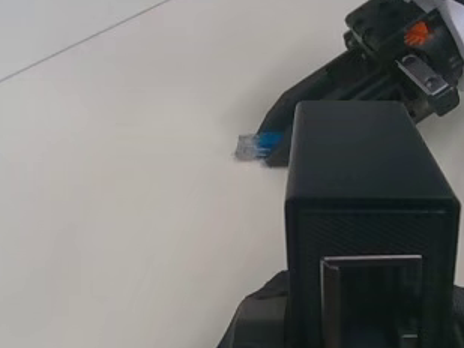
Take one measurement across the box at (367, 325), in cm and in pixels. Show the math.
Physical size ≈ 2.0 cm
Opposite edges: (286, 325), (451, 325)
Apparent size = 451 − 286 = 165 px
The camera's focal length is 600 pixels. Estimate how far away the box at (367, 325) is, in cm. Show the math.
Distance from the camera = focal length × physical size / apparent size = 600 × 2.0 / 165 = 7.3 cm
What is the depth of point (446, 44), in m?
0.260
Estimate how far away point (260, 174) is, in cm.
28.1
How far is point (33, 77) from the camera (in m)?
0.298
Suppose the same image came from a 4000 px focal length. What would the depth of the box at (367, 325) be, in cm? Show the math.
Distance from the camera = focal length × physical size / apparent size = 4000 × 2.0 / 165 = 48.5 cm
